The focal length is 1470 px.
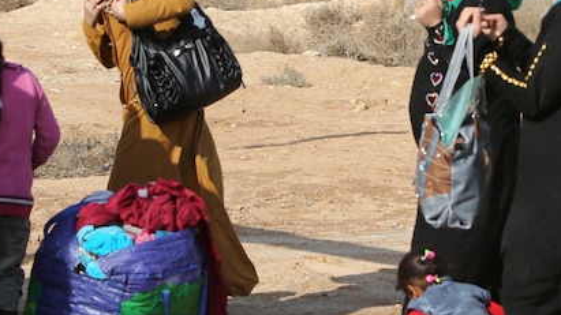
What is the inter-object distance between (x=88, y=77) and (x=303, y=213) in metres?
7.32

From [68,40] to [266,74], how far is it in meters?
3.70

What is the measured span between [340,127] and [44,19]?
8.20 m

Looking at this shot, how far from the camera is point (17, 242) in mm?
6122

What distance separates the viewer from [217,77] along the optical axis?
677cm

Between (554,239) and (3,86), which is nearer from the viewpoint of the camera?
(554,239)

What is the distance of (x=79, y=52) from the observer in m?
19.6

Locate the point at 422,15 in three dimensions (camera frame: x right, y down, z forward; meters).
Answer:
(0.55, -0.55, 5.69)

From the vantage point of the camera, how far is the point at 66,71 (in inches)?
716

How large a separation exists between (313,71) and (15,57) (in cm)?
378

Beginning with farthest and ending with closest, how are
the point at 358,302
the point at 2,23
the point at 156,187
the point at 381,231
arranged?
the point at 2,23 > the point at 381,231 > the point at 358,302 > the point at 156,187

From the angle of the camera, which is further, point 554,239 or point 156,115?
point 156,115

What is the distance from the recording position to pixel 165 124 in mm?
6899

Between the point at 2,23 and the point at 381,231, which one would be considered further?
the point at 2,23

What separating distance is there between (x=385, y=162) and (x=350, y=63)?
19.4 feet

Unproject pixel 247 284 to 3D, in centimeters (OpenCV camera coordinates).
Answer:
(-16, 63, 728)

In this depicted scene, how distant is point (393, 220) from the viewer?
11163mm

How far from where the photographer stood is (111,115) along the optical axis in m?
15.5

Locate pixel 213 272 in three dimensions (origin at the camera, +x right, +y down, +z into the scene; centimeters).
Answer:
(-27, 46, 588)

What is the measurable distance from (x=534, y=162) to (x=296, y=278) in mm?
3903

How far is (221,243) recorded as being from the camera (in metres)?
7.24

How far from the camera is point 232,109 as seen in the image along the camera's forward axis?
1597 centimetres

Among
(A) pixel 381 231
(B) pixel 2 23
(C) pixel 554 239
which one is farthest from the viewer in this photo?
(B) pixel 2 23
